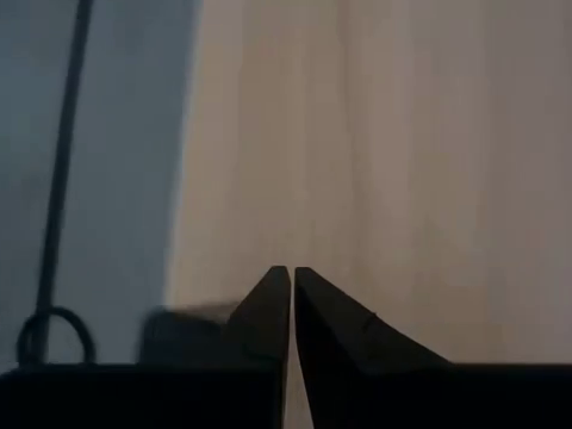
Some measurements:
Operator: What's the spatial distance between point (426, 94) and point (98, 281)? In feet, please. Just the number.
Robot: 4.2
Operator: how about point (137, 18), is it farther than 6 ft from the camera
True or false?
Robot: False
Operator: In this image, which is closer: point (426, 94) or point (98, 281)?
Robot: point (426, 94)
